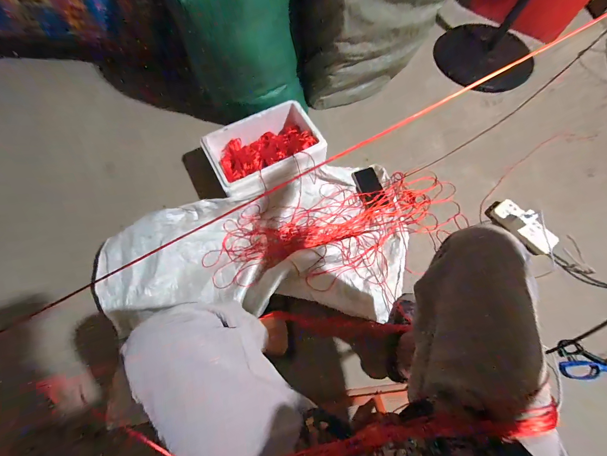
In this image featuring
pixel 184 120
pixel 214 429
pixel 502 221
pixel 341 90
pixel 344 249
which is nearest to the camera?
pixel 214 429

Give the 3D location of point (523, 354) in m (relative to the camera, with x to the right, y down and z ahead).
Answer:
(0.286, 0.163, 0.342)

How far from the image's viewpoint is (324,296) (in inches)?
29.49

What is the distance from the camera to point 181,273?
79.5cm

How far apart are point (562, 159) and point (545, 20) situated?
1.880 feet

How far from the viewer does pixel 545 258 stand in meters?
0.823

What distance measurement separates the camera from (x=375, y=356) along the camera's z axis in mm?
730

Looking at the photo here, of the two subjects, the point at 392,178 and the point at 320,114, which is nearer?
the point at 392,178

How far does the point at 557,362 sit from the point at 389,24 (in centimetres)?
104.1

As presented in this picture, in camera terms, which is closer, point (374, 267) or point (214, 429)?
point (214, 429)

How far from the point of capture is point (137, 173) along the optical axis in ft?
3.643

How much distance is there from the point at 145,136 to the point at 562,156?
1.633 meters

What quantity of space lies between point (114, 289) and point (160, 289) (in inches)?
4.51

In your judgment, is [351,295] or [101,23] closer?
[351,295]

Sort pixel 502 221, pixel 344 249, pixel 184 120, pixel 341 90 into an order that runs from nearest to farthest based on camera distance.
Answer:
pixel 344 249, pixel 502 221, pixel 341 90, pixel 184 120

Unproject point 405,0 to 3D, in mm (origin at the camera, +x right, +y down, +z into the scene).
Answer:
(261, -581, 673)

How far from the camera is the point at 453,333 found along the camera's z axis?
396 mm

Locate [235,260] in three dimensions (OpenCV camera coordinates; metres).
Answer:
(-0.204, 0.097, 0.798)

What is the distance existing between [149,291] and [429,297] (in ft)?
2.378

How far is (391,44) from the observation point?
80.7cm

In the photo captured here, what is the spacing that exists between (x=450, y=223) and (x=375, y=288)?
1.117ft

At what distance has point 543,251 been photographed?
81.4 cm

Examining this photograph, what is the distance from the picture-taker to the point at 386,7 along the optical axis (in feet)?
2.234
